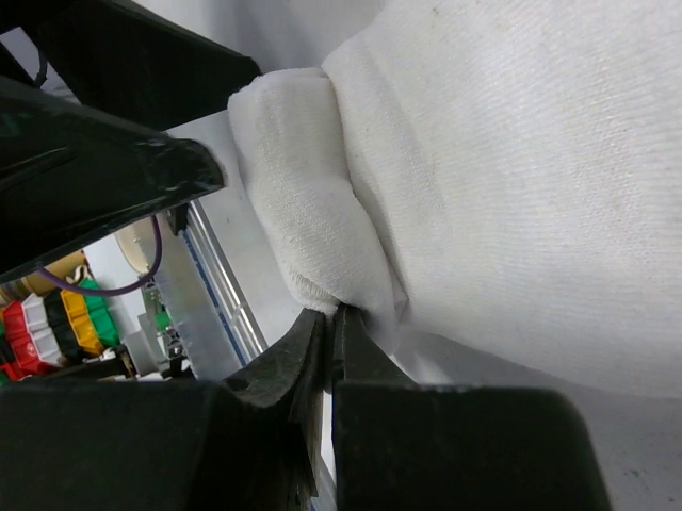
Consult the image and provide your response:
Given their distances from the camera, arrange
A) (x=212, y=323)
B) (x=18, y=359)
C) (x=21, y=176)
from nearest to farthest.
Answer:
1. (x=21, y=176)
2. (x=212, y=323)
3. (x=18, y=359)

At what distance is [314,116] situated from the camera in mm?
121

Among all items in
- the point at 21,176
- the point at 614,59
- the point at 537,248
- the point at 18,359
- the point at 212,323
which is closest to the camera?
the point at 614,59

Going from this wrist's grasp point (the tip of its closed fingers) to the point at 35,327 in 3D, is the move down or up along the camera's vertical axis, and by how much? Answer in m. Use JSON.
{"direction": "down", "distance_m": 0.354}

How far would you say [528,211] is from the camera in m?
0.09

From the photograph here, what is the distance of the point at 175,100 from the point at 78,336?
2387mm

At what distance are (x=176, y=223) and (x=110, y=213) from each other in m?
0.28

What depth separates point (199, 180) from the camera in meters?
0.12

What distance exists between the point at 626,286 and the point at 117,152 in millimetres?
122

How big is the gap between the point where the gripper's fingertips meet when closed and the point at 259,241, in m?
0.11

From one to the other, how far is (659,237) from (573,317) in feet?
0.08

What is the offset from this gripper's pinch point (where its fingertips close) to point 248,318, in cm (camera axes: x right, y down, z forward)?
(-7.2, 3.2, 17.2)

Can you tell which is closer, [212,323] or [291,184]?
[291,184]

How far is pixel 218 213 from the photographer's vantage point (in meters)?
0.30

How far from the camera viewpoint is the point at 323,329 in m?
0.12

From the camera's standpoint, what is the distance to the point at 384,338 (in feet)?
0.45

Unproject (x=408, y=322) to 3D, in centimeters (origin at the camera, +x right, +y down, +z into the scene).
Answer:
(2.0, 2.3, 14.3)

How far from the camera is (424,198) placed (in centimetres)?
11.5

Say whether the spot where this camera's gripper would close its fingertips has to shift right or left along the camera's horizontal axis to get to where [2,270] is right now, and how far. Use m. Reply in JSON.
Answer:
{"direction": "left", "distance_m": 0.095}

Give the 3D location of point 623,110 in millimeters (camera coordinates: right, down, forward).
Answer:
(46, -24, 69)

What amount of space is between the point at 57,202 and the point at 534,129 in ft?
0.41

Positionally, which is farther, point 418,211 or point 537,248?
point 418,211

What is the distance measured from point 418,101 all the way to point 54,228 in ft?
0.36

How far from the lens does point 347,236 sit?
4.86 inches

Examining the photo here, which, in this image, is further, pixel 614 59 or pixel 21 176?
pixel 21 176

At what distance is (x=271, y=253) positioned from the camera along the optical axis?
23.6 centimetres

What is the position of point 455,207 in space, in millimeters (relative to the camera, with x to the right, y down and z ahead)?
(27, -12, 108)
